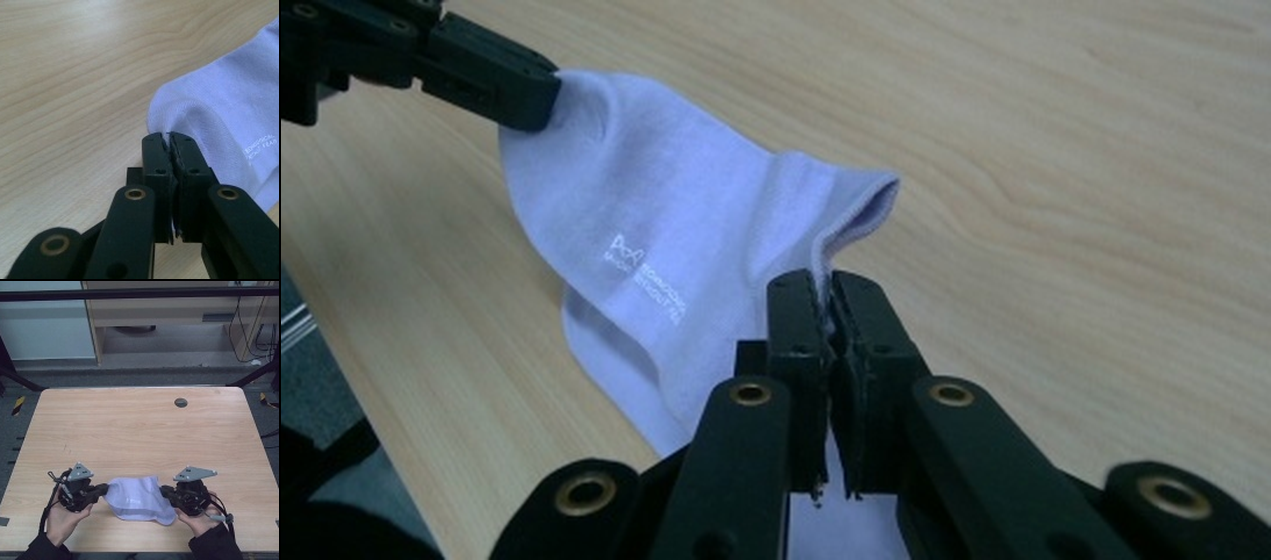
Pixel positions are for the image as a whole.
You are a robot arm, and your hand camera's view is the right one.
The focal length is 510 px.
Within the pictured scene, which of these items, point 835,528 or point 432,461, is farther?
point 432,461

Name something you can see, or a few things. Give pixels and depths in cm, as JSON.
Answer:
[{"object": "sock", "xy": [668, 245], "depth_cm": 17.6}, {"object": "ribbed cuff", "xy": [854, 203], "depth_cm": 10.9}]

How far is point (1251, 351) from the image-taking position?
17.0 cm

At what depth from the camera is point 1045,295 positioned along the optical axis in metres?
0.192

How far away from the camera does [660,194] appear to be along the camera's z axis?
180 mm

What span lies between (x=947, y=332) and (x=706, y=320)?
0.309 ft

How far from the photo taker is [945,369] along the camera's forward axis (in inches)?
7.20

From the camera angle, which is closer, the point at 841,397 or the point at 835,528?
the point at 841,397

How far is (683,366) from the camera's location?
144 mm

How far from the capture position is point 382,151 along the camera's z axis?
1.015ft

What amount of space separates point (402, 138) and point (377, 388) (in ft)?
0.574

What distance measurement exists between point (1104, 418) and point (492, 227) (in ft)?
0.915

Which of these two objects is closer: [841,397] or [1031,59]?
[841,397]

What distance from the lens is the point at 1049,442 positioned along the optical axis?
165 mm

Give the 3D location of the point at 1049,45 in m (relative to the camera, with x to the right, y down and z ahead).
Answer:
(0.145, -0.123, 0.265)

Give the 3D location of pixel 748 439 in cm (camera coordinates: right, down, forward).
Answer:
(-0.3, 2.0, 6.2)

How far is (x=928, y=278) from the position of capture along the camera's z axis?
204 mm
